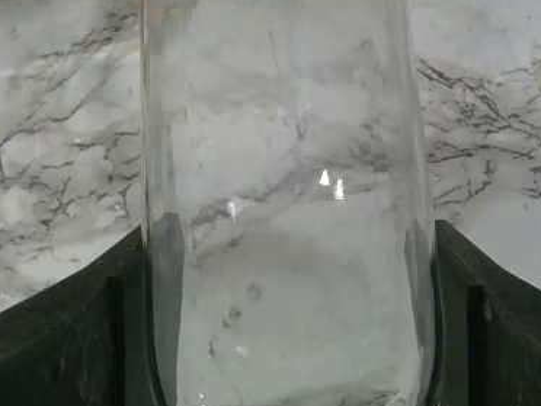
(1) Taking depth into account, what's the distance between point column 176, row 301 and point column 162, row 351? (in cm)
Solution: 0.9 centimetres
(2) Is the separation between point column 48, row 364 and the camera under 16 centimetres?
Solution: Yes
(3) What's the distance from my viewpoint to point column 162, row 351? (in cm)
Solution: 12.1 centimetres
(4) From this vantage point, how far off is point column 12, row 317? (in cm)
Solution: 9.5 centimetres
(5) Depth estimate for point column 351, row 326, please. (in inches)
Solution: 4.8 inches
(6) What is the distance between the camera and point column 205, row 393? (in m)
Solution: 0.118 metres
